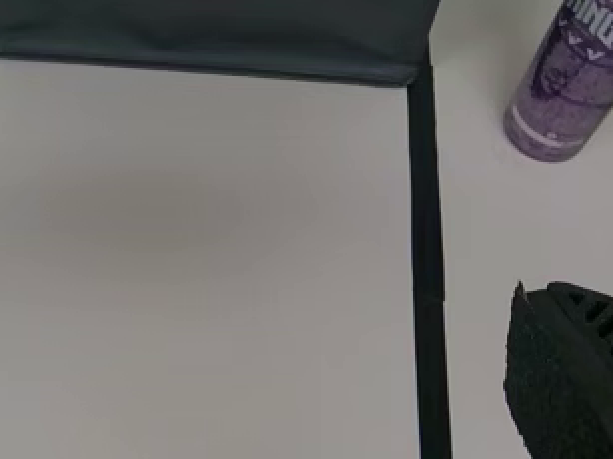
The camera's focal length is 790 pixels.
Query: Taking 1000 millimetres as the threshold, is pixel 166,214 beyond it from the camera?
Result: No
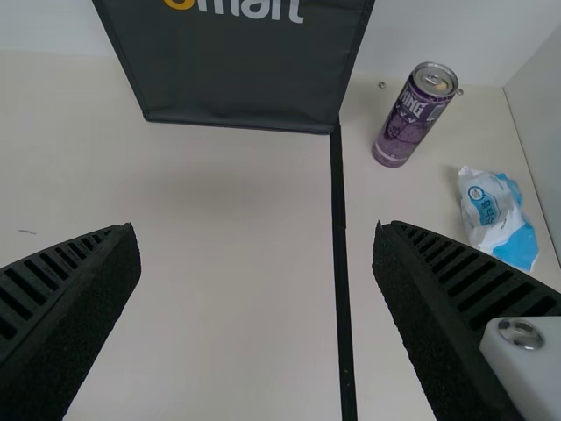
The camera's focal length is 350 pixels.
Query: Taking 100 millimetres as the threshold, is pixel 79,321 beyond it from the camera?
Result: No
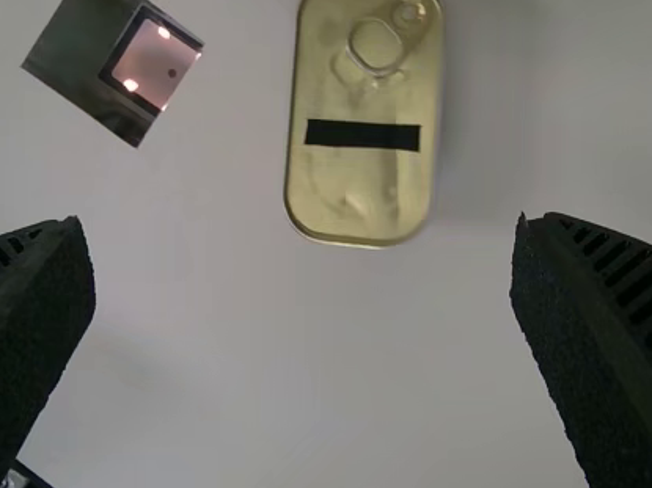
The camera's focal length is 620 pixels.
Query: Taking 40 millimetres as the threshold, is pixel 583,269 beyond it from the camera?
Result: Yes
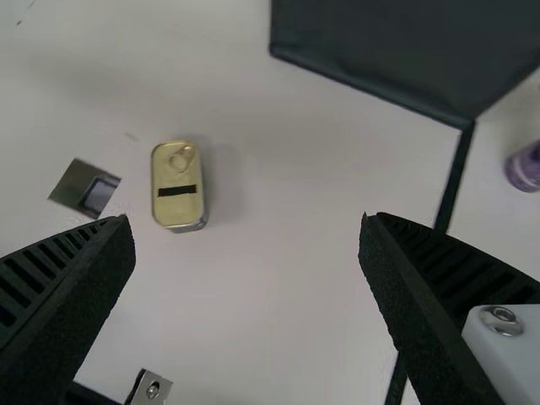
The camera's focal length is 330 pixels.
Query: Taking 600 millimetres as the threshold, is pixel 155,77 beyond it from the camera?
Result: No
